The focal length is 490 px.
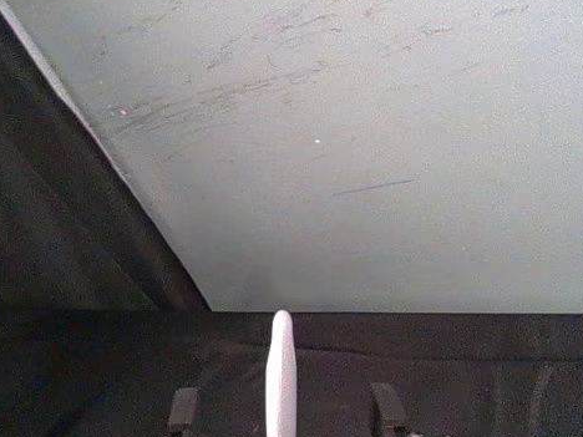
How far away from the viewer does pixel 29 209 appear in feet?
2.81

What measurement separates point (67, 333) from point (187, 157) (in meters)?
0.35

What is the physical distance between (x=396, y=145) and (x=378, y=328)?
1.090 feet

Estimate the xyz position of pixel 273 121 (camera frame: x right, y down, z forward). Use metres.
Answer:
(-0.027, -0.143, 0.722)

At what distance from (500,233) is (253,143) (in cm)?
37.7

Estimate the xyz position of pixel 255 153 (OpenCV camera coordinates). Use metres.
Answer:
(-0.057, -0.102, 0.773)

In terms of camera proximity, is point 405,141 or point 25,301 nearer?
point 405,141

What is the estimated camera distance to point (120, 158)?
91.0 centimetres

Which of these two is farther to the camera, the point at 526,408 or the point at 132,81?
the point at 132,81

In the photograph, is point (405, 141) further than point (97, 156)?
No

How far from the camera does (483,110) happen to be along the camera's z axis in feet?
1.97

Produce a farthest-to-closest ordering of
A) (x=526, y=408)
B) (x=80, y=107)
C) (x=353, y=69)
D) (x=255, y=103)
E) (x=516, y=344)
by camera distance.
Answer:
1. (x=80, y=107)
2. (x=255, y=103)
3. (x=353, y=69)
4. (x=516, y=344)
5. (x=526, y=408)

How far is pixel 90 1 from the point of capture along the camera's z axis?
0.71 m

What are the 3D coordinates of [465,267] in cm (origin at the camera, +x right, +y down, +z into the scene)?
(25.8, 7.3, 75.4)

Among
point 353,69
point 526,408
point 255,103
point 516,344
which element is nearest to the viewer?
point 526,408

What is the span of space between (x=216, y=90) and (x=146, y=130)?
0.18 metres

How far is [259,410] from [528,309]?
524 mm

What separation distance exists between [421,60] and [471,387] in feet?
1.29

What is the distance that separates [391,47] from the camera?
0.59 m

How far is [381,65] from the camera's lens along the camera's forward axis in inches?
24.10

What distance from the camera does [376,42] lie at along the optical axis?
0.60m

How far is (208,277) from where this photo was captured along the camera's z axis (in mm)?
1028

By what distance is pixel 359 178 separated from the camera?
72.7 centimetres
